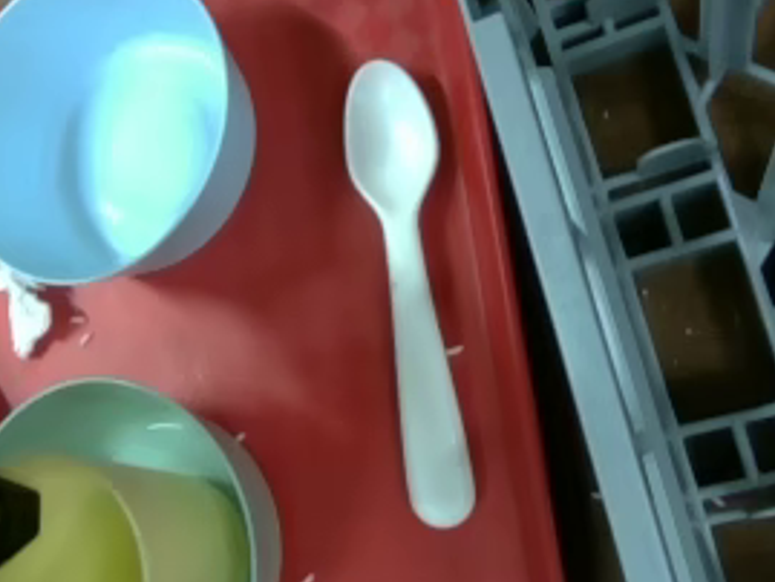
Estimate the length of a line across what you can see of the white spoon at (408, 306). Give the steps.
Physical size ≈ 15.9 cm
Opposite edges: (383, 60), (431, 522)
Apparent size = √((431 − 383)² + (522 − 60)²) = 464 px
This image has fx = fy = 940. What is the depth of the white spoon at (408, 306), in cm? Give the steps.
Distance = focal length × physical size / apparent size = 940 × 15.9 / 464 = 32.2 cm
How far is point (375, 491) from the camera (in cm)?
32.3
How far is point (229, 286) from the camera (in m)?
0.35
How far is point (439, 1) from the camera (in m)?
0.33
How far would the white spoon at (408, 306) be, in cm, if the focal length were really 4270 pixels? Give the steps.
Distance = focal length × physical size / apparent size = 4270 × 15.9 / 464 = 146.3 cm
